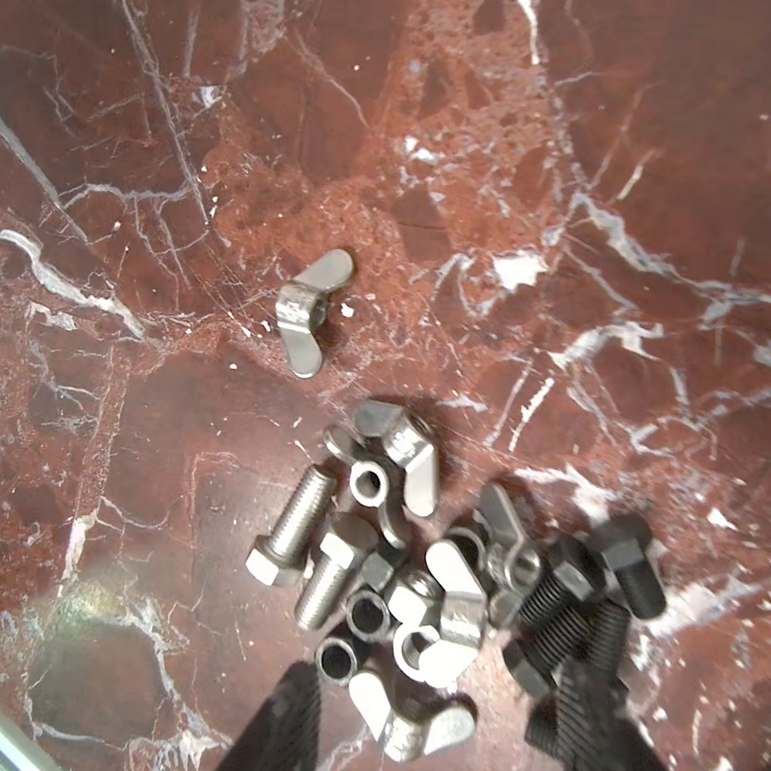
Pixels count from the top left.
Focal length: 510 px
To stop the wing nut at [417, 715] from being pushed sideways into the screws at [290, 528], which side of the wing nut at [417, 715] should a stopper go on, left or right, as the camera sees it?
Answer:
Left
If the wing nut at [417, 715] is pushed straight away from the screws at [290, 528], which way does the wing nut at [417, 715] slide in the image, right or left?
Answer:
Right
